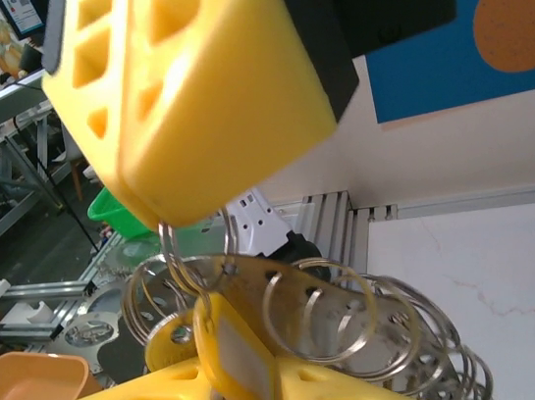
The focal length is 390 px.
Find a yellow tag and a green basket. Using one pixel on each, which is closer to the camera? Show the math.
Yellow tag: at (222, 338), depth ≈ 7.9 cm
Green basket: at (106, 210), depth ≈ 94.0 cm
Compare the depths: 7.9 < 94.0
Answer: yellow tag
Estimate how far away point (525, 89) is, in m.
0.56
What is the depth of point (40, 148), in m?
3.46
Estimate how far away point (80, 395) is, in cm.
50.5
